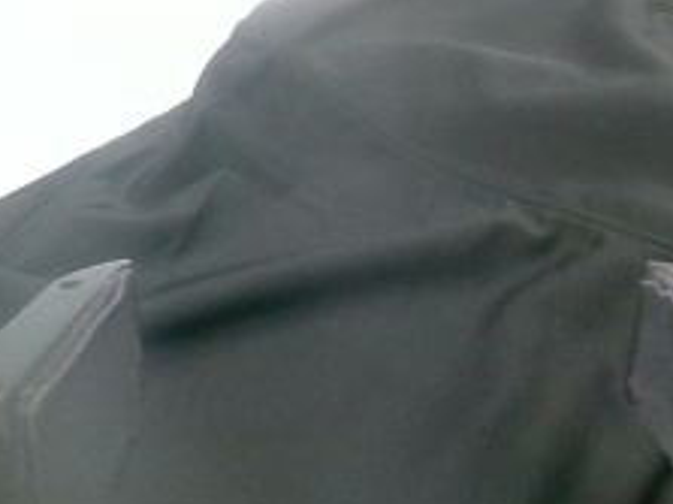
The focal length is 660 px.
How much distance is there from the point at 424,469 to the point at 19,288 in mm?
120

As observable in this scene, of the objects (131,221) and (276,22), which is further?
(276,22)

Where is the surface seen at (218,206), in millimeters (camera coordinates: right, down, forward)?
(-36, -14, 202)

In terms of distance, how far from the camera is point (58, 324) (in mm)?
77

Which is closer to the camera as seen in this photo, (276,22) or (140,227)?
(140,227)

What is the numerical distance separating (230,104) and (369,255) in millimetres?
84

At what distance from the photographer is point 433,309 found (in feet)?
0.56

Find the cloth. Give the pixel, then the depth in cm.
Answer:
[472, 197], 19.4 cm

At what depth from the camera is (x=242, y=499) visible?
0.15 meters

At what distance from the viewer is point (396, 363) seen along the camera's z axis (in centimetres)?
16.4

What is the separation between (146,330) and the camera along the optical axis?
0.18m

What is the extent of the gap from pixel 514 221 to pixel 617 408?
5.9cm

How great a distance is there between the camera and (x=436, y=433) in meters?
0.15

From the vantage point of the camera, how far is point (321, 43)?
247mm

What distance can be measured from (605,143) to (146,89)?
0.525 feet

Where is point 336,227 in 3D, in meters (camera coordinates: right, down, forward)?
(0.000, -0.007, 0.193)

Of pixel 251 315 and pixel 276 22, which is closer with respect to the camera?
pixel 251 315

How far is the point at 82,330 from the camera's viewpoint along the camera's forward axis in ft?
0.25
